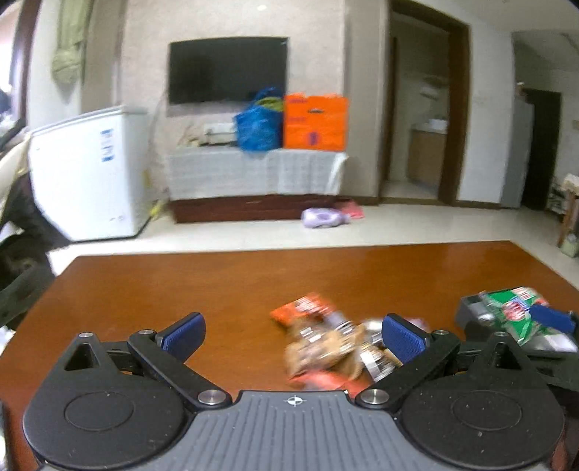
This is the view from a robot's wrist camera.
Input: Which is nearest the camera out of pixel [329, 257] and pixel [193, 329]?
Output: pixel [193, 329]
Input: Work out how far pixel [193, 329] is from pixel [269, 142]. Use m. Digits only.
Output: 1.84
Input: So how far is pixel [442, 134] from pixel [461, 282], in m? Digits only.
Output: 3.21
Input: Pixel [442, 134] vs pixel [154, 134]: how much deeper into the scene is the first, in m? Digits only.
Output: 0.86
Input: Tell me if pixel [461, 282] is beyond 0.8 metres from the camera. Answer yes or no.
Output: no
